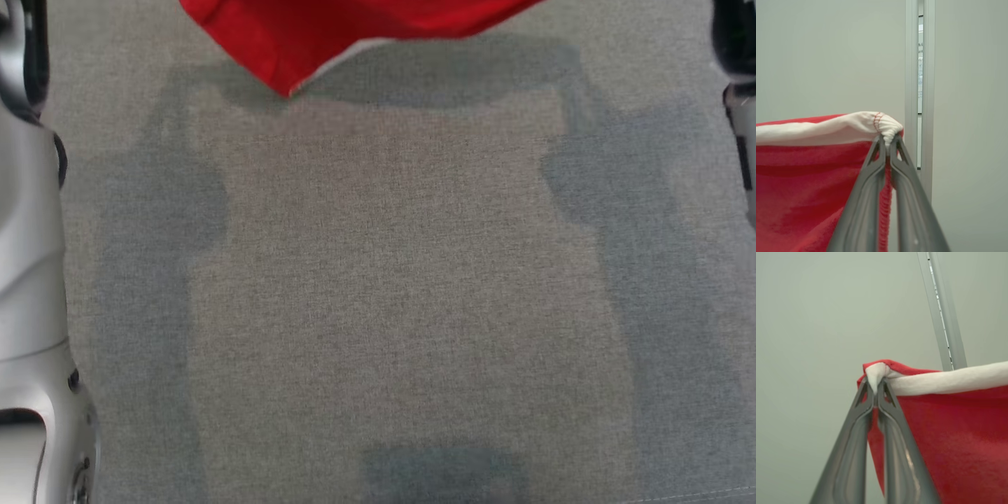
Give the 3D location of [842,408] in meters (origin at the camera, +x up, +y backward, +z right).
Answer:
(-0.085, -0.477, -0.111)

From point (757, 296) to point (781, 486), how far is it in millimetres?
539

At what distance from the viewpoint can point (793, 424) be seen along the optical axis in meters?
0.454

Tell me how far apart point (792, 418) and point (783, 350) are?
0.195 m

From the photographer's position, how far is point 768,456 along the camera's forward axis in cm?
44.0

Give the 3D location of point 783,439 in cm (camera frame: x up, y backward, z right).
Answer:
(-16.8, -44.8, -26.9)

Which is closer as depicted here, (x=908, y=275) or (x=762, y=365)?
(x=762, y=365)

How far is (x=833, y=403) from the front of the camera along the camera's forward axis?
474mm

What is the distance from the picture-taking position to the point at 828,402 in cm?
47.2

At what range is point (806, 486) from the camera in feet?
1.479

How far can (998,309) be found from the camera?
54.8 centimetres

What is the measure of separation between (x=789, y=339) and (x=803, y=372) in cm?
10.3

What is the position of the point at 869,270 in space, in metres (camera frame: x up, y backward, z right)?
(0.326, -0.503, -0.036)

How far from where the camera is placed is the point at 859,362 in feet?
1.608

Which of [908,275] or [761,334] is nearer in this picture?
[761,334]

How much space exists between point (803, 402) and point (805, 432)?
3.21 inches

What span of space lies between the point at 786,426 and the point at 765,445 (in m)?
0.075

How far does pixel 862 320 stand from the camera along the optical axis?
497 millimetres

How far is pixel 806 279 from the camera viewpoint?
0.475 metres

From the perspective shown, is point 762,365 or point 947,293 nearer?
point 762,365

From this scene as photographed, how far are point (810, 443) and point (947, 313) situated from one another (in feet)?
1.808
